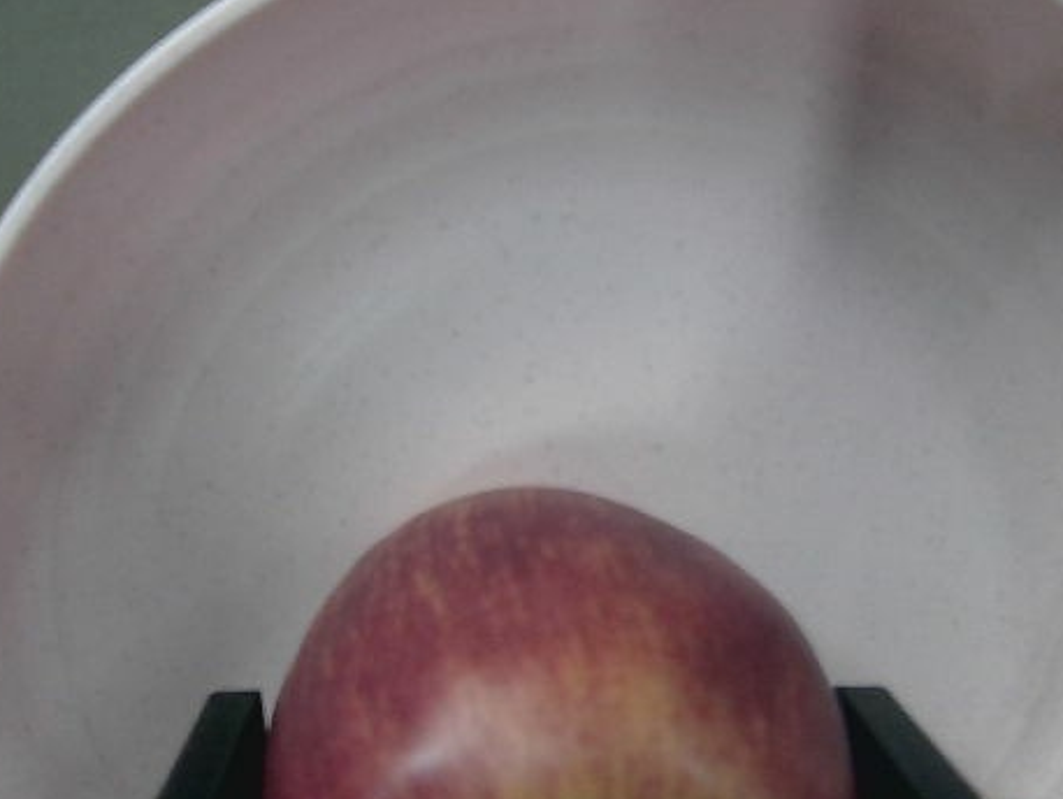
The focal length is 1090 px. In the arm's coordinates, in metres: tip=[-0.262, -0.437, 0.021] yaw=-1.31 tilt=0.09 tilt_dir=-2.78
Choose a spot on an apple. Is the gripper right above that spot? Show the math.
Apple: pixel (565, 732)
Spot straight below the gripper: (545, 736)
Error right in the picture ≈ -0.001 m
Error up in the picture ≈ 0.028 m
Picture right, in the arm's axes = (cos(yaw), sin(yaw)) = (cos(-1.31), sin(-1.31)) = (0.258, -0.966)
Picture up, in the arm's axes = (-sin(yaw), cos(yaw)) = (0.966, 0.258)
Move = error right × picture right + error up × picture up = -0.001 × (0.258, -0.966) + 0.028 × (0.966, 0.258) = (0.027, 0.008) m
Goal = tip + move = (-0.262, -0.437) + (0.027, 0.008) = (-0.235, -0.429) m
Length of the move = √(0.027² + 0.008²) = 0.028 m
Lined up (within 0.02 m)? 0.028 ≥ 0.02, so no
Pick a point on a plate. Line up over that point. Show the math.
Plate: pixel (405, 268)
Spot straight below the gripper: (545, 736)
Error right in the picture ≈ -0.018 m
Error up in the picture ≈ 0.067 m
Picture right, in the arm's axes = (cos(yaw), sin(yaw)) = (cos(-1.31), sin(-1.31)) = (0.258, -0.966)
Picture up, in the arm's axes = (-sin(yaw), cos(yaw)) = (0.966, 0.258)
Move = error right × picture right + error up × picture up = -0.018 × (0.258, -0.966) + 0.067 × (0.966, 0.258) = (0.060, 0.035) m
Goal = tip + move = (-0.262, -0.437) + (0.060, 0.035) = (-0.202, -0.402) m
Length of the move = √(0.060² + 0.035²) = 0.069 m
Lined up before the move (within 0.02 m)? 0.069 ≥ 0.02, so no
